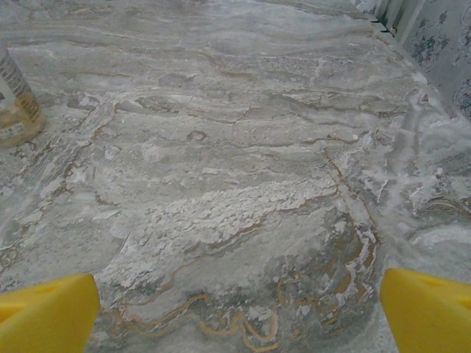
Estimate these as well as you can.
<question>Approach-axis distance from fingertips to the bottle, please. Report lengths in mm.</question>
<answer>126 millimetres</answer>
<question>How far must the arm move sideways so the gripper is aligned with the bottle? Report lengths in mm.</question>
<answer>left: 148 millimetres</answer>
